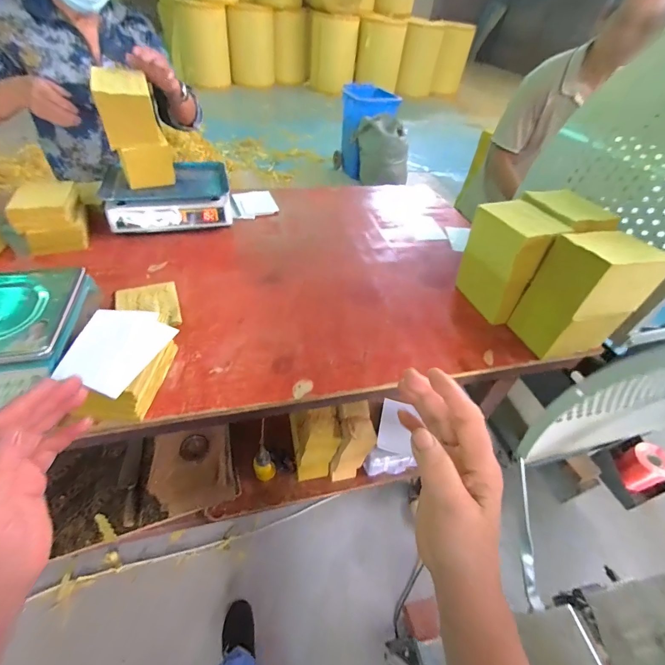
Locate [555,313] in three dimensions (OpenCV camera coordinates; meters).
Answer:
(0.437, -0.039, 0.669)

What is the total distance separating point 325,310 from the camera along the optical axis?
2.580ft

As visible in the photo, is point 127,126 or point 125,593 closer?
point 127,126

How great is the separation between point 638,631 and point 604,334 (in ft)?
1.886

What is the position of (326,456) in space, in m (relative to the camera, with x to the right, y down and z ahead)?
(-0.017, 0.345, 0.947)

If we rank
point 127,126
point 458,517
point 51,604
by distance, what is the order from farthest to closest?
point 51,604 > point 127,126 > point 458,517

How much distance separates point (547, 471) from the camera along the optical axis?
1380 millimetres

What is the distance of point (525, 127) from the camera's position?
118.1cm

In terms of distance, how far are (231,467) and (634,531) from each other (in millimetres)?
1599

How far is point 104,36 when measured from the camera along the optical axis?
0.977 metres

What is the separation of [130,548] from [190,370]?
3.017 ft

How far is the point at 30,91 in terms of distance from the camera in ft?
2.589

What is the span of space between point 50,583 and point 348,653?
3.051 feet

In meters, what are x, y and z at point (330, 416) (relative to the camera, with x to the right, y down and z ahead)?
(-0.006, 0.228, 0.924)

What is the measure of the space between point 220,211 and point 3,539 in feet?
2.816

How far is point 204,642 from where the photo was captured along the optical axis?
1018mm

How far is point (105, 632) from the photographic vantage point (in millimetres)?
1007

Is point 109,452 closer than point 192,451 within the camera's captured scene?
No

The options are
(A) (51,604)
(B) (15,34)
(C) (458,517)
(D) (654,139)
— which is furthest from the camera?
(A) (51,604)

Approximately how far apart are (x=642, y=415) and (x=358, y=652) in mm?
1034

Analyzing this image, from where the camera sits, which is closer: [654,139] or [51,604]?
[654,139]

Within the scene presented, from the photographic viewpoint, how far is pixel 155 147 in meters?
0.864

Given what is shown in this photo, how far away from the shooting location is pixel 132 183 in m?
0.889
